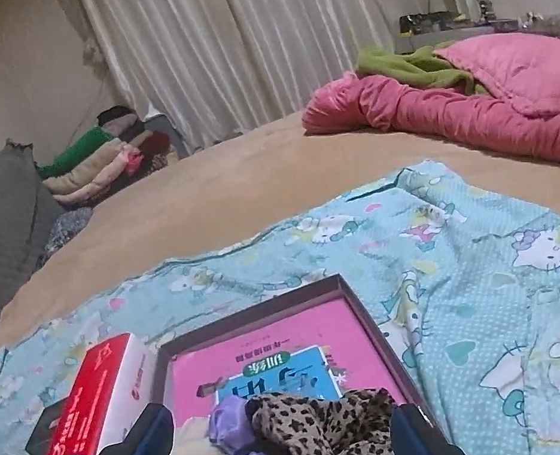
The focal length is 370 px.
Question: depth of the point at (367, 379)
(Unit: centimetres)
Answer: The camera is 29.4 centimetres from the point at (367, 379).

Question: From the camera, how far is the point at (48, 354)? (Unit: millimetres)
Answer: Maybe 574 millimetres.

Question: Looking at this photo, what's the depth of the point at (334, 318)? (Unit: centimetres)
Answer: Roughly 38.1 centimetres.

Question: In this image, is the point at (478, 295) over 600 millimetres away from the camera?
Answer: No.

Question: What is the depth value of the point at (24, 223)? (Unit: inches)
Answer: It's about 54.2 inches away.

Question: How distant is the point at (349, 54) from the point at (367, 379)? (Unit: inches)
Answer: Roughly 121.7 inches.

